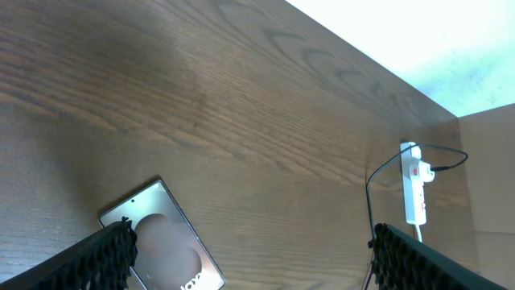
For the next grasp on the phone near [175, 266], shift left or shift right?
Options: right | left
left
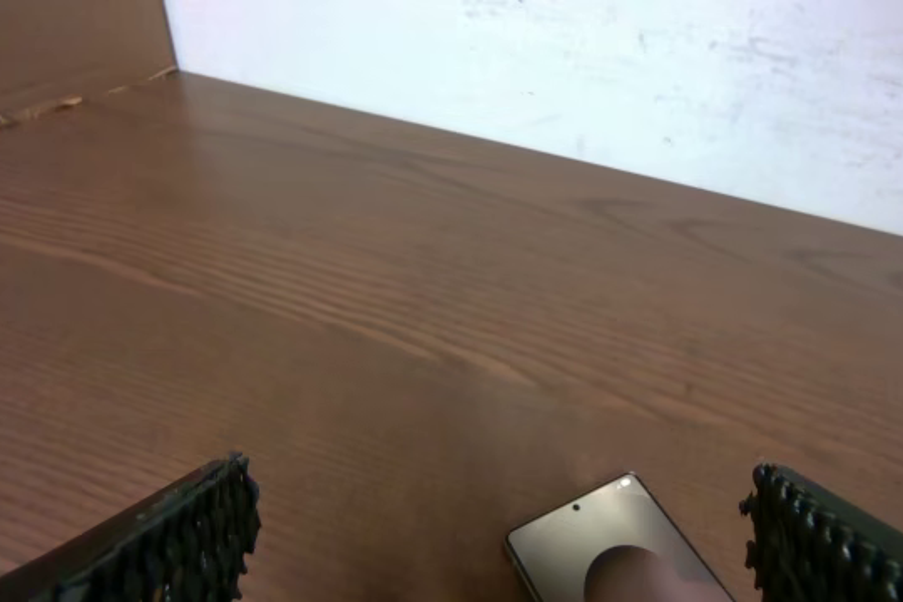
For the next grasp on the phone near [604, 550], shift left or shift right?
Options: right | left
right
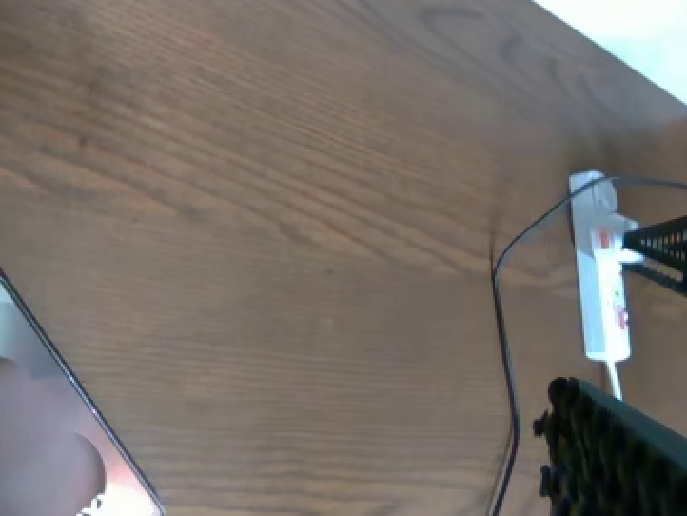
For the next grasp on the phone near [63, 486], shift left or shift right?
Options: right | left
left
